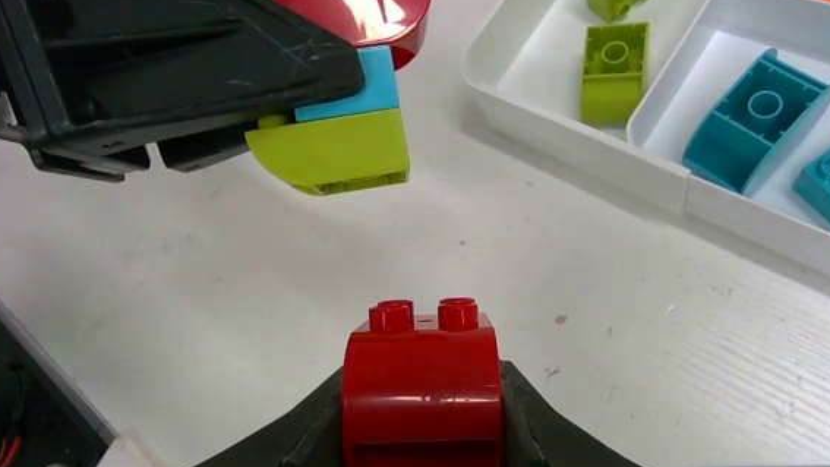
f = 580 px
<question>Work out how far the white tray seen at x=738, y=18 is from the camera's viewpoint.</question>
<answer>28.6 cm</answer>
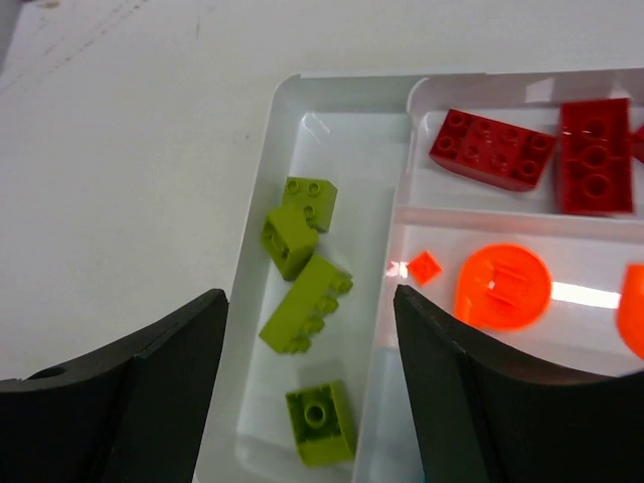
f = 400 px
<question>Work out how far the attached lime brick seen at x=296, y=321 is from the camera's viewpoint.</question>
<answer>23.8 cm</answer>
